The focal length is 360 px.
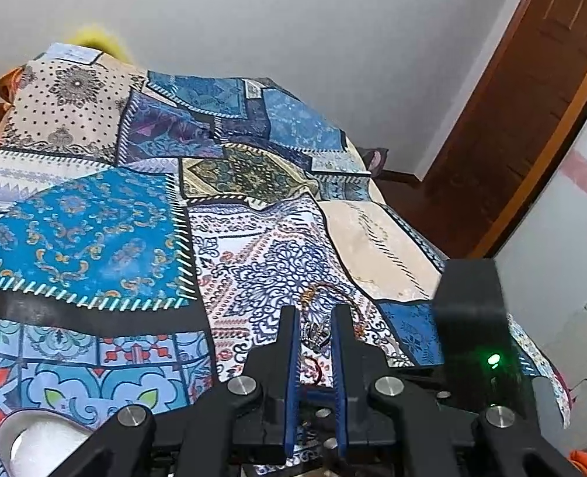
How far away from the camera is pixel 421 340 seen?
1.063 ft

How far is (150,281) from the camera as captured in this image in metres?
0.321

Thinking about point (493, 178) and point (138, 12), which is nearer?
point (138, 12)

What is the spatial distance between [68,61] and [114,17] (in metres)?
0.814

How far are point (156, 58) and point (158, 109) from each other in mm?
858

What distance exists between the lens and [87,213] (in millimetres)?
340

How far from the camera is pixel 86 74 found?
21.00 inches

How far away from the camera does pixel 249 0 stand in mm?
1258

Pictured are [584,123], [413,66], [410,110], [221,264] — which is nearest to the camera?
[221,264]

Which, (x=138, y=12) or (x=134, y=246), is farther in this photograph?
(x=138, y=12)

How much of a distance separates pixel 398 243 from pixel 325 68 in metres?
1.408

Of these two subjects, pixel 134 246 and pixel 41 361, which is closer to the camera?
pixel 41 361

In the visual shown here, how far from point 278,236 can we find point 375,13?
1.610m

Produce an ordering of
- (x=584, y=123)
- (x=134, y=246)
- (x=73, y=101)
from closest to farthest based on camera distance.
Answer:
(x=134, y=246)
(x=73, y=101)
(x=584, y=123)

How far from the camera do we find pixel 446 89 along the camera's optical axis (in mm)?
1996

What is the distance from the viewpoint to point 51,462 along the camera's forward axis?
0.491 feet

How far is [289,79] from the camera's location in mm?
1602

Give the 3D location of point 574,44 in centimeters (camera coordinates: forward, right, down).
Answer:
(128.9, 151.7, -105.9)

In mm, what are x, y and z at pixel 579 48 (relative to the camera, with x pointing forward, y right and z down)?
(1263, 1526, -1023)

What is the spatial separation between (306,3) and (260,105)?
0.885 meters

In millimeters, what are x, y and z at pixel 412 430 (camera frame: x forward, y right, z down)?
(63, 24, 40)

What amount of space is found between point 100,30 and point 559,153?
5.973 feet

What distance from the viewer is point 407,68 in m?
1.789
